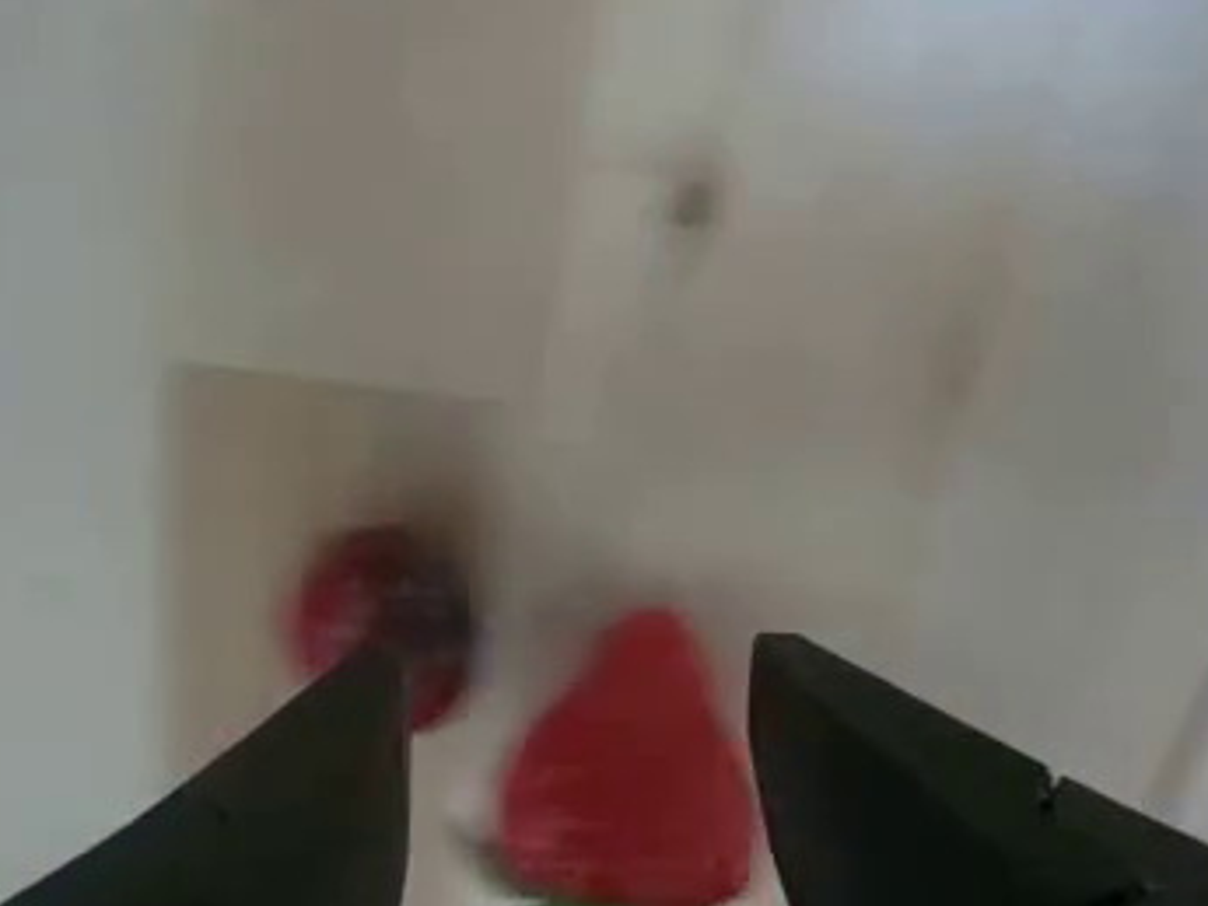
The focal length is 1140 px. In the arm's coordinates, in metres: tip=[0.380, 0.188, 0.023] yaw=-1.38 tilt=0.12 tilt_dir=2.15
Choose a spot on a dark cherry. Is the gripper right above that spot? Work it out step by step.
Dark cherry: pixel (383, 617)
Going straight down, the gripper lands at: (588, 541)
Gap right in the picture ≈ -0.023 m
Gap up in the picture ≈ -0.005 m
Picture right, in the arm's axes = (cos(yaw), sin(yaw)) = (cos(-1.38), sin(-1.38)) = (0.190, -0.982)
Picture up, in the arm's axes = (-sin(yaw), cos(yaw)) = (0.982, 0.190)
Move = gap right × picture right + gap up × picture up = -0.023 × (0.190, -0.982) + (-0.005) × (0.982, 0.190) = (-0.009, 0.022) m
Target = tip + move = (0.380, 0.188) + (-0.009, 0.022) = (0.371, 0.210) m
Distance to move = √((-0.009)² + 0.022²) = 0.024 m
Lined up (within 0.02 m)? 0.024 ≥ 0.02, so no
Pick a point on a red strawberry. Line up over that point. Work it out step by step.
Red strawberry: pixel (625, 764)
Going straight down, the gripper lands at: (588, 541)
Gap right in the picture ≈ 0.005 m
Gap up in the picture ≈ -0.024 m
Picture right, in the arm's axes = (cos(yaw), sin(yaw)) = (cos(-1.38), sin(-1.38)) = (0.190, -0.982)
Picture up, in the arm's axes = (-sin(yaw), cos(yaw)) = (0.982, 0.190)
Move = gap right × picture right + gap up × picture up = 0.005 × (0.190, -0.982) + (-0.024) × (0.982, 0.190) = (-0.023, -0.009) m
Target = tip + move = (0.380, 0.188) + (-0.023, -0.009) = (0.357, 0.179) m
Distance to move = √((-0.023)² + (-0.009)²) = 0.025 m
Lined up before the move (within 0.02 m)? 0.025 ≥ 0.02, so no
